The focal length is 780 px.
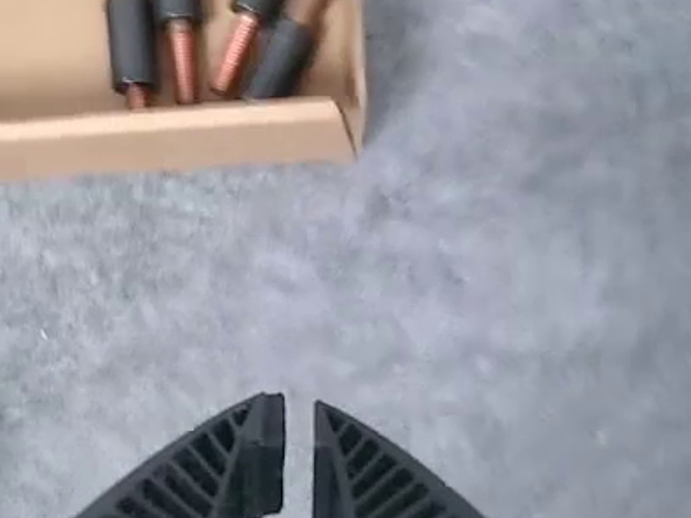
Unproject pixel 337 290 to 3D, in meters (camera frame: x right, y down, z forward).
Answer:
(-0.003, 0.012, 0.300)

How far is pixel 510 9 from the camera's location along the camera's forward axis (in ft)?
1.00

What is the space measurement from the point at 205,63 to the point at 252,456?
22.6cm

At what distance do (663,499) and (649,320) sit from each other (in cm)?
6.6

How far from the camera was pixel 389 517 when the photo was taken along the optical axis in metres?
0.10

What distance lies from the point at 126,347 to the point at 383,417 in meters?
0.10

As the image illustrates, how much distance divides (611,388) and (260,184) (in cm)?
15.3

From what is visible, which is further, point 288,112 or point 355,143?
point 355,143

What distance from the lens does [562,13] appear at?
30.3 cm

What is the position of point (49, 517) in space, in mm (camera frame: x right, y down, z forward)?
(-114, 100, 301)

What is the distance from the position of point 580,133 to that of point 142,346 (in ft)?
0.61

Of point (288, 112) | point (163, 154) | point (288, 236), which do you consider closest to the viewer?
point (288, 112)

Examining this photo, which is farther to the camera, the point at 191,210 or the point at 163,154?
the point at 191,210

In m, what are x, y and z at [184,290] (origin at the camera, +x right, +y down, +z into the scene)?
(-0.063, 0.012, 0.305)

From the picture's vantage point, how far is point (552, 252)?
0.29 m

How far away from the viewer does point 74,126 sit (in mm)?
243

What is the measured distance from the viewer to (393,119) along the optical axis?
30.5 centimetres

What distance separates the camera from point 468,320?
0.30 metres

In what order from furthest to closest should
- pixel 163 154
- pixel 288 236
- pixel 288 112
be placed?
1. pixel 288 236
2. pixel 163 154
3. pixel 288 112

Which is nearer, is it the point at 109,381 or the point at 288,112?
the point at 288,112

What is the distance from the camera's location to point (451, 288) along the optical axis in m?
0.30

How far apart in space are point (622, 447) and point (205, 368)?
159 millimetres

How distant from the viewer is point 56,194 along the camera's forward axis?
0.31 meters
